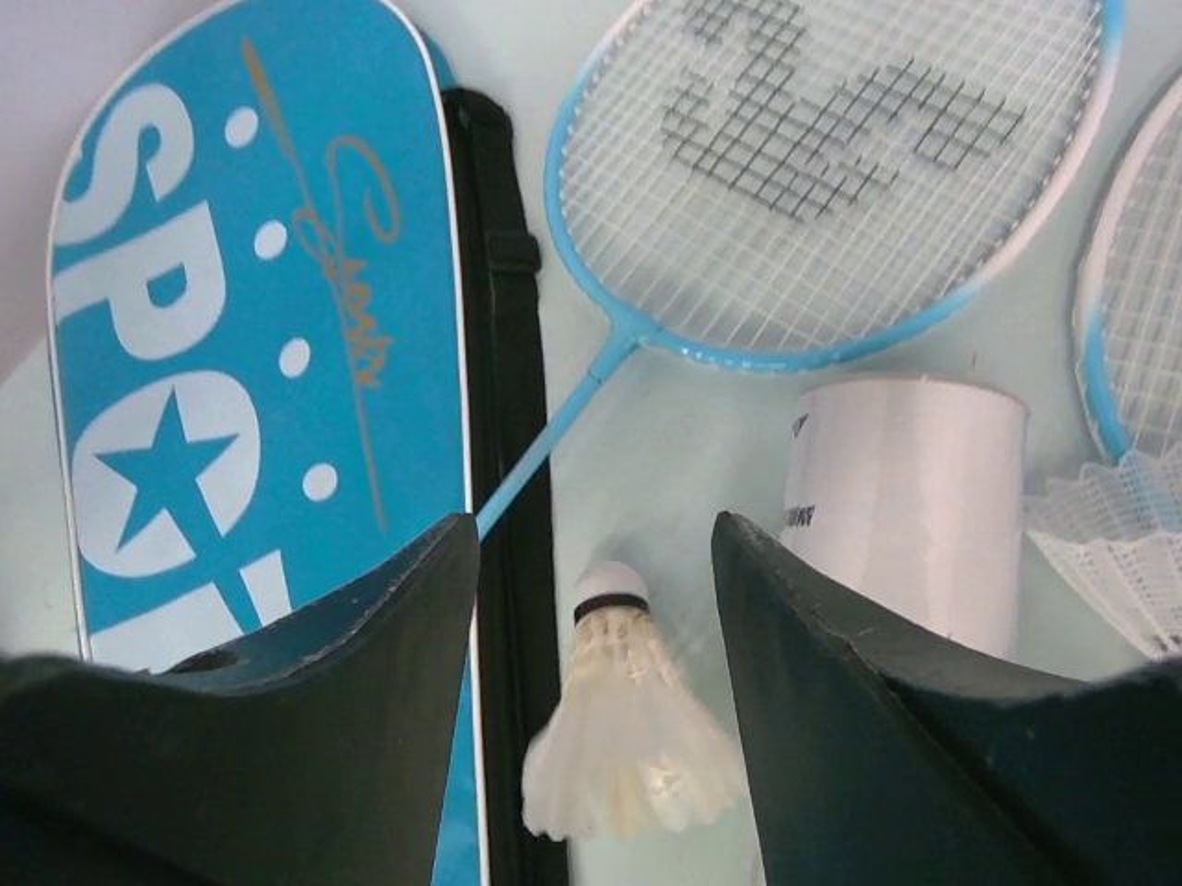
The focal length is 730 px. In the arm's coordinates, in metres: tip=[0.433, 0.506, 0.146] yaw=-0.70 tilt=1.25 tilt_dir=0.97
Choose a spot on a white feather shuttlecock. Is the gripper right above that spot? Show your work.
White feather shuttlecock: pixel (1105, 526)
Going straight down, the gripper lands at: (695, 601)
Offset right in the image ~ 0.116 m
Offset up in the image ~ 0.007 m
Image right, in the arm's axes = (cos(yaw), sin(yaw)) = (cos(-0.70), sin(-0.70)) = (0.765, -0.644)
Image up, in the arm's axes = (-sin(yaw), cos(yaw)) = (0.644, 0.765)
Move = offset right * image right + offset up * image up = 0.116 * (0.765, -0.644) + 0.007 * (0.644, 0.765) = (0.093, -0.069) m
New position = tip + move = (0.433, 0.506) + (0.093, -0.069) = (0.526, 0.437) m
Length of the move = sqrt(0.093**2 + (-0.069)**2) = 0.116 m
Lined up (within 0.02 m)? 0.116 >= 0.02, so no
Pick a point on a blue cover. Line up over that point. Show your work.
Blue cover: pixel (255, 314)
Going straight down, the gripper lands at: (695, 601)
Offset right in the image ~ -0.196 m
Offset up in the image ~ 0.138 m
Image right, in the arm's axes = (cos(yaw), sin(yaw)) = (cos(-0.70), sin(-0.70)) = (0.765, -0.644)
Image up, in the arm's axes = (-sin(yaw), cos(yaw)) = (0.644, 0.765)
Move = offset right * image right + offset up * image up = -0.196 * (0.765, -0.644) + 0.138 * (0.644, 0.765) = (-0.061, 0.232) m
New position = tip + move = (0.433, 0.506) + (-0.061, 0.232) = (0.372, 0.738) m
Length of the move = sqrt((-0.061)**2 + 0.232**2) = 0.240 m
Lined up already (within 0.02 m)? 0.240 >= 0.02, so no
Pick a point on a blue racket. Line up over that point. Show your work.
Blue racket: pixel (785, 183)
Going straight down, the gripper lands at: (695, 601)
Offset right in the image ~ 0.046 m
Offset up in the image ~ 0.156 m
Image right, in the arm's axes = (cos(yaw), sin(yaw)) = (cos(-0.70), sin(-0.70)) = (0.765, -0.644)
Image up, in the arm's axes = (-sin(yaw), cos(yaw)) = (0.644, 0.765)
Move = offset right * image right + offset up * image up = 0.046 * (0.765, -0.644) + 0.156 * (0.644, 0.765) = (0.136, 0.090) m
New position = tip + move = (0.433, 0.506) + (0.136, 0.090) = (0.569, 0.596) m
Length of the move = sqrt(0.136**2 + 0.090**2) = 0.163 m
Lined up already (within 0.02 m)? 0.163 >= 0.02, so no
